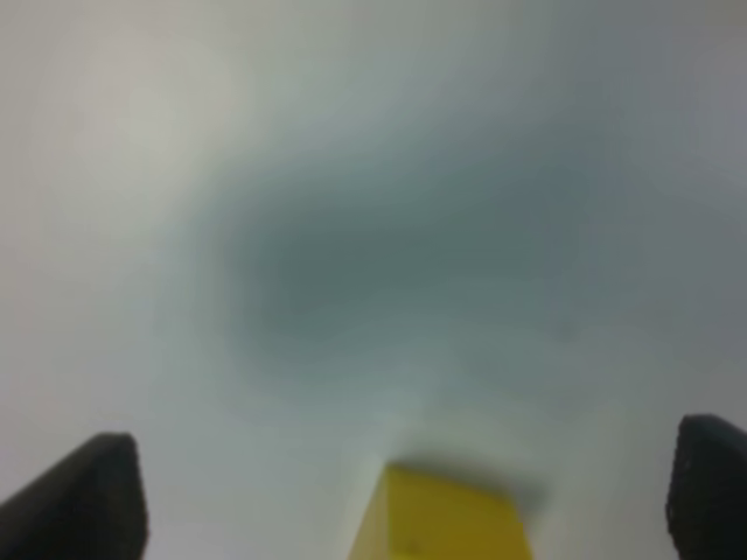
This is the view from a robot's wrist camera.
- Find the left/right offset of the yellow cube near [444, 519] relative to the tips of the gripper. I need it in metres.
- 0.018 m to the right
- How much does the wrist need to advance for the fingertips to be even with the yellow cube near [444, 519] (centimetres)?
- 5.7 cm
